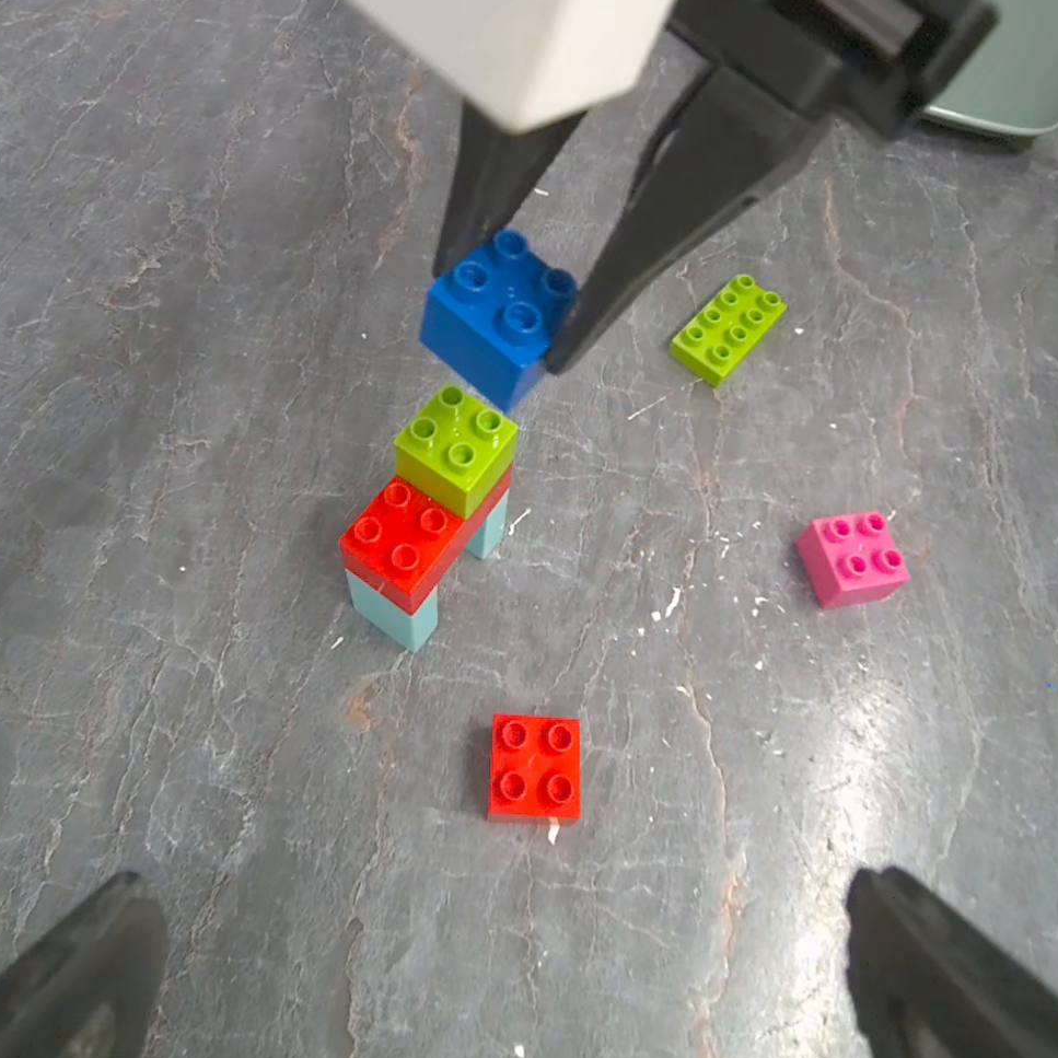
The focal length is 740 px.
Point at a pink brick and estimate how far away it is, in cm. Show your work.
Position in the image: (849, 548)
Opposite edges: (810, 575), (894, 541)
Apparent span = sqrt((894 - 810)^2 + (575 - 541)^2) = 91 px
Actual span: about 3.8 cm
Distance = focal length * actual span / apparent span = 740 * 3.8 / 91 = 30.9 cm
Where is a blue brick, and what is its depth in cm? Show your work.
Position in the image: (499, 302)
Opposite edges: (455, 370), (543, 261)
Apparent span = sqrt((543 - 455)^2 + (370 - 261)^2) = 140 px
Actual span: about 3.5 cm
Distance = focal length * actual span / apparent span = 740 * 3.5 / 140 = 18.5 cm
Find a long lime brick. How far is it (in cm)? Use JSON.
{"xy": [746, 311], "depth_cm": 38.6}
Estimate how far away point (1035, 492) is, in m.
0.356
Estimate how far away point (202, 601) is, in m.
0.298
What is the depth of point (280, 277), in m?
0.385
